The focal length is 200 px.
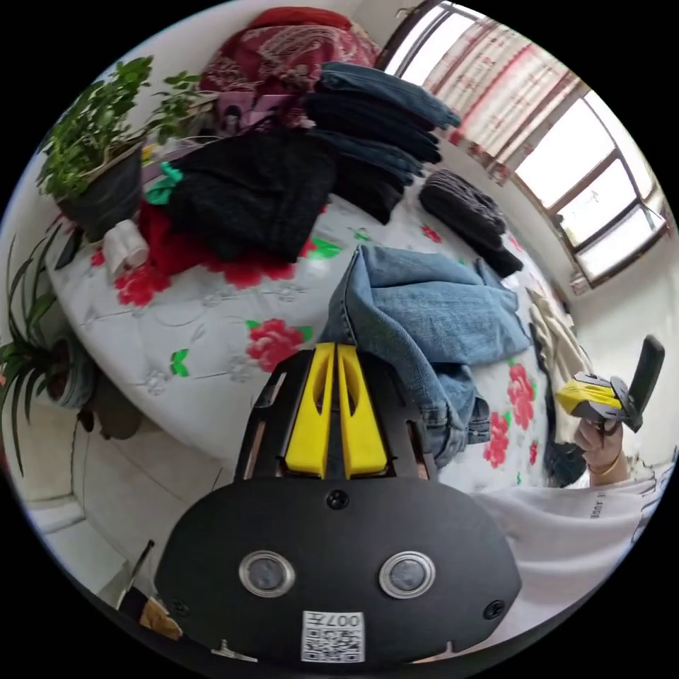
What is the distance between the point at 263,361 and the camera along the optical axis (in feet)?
0.748

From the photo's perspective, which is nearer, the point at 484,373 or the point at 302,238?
the point at 302,238

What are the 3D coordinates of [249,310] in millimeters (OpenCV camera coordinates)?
(-123, -46, 244)

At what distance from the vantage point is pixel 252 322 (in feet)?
0.787

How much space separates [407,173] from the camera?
0.377 m

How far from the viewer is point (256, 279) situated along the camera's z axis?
261mm

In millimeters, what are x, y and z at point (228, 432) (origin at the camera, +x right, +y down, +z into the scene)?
(-126, 97, 186)

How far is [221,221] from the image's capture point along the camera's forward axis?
18.4 centimetres

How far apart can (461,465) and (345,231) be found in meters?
0.495

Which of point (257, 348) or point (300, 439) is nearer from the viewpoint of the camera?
point (300, 439)

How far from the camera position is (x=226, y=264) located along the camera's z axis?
252 mm

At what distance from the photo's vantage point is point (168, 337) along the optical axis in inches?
7.55

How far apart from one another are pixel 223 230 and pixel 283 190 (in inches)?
4.13

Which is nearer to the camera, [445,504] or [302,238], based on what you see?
[445,504]

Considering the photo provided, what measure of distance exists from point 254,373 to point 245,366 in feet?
0.044

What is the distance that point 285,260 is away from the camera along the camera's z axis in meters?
0.281

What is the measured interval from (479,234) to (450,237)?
110mm

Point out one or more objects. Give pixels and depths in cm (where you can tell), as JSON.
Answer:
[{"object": "blue jeans", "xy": [431, 318]}, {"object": "window", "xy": [593, 191]}, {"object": "bed", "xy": [204, 339], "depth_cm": 20.9}]
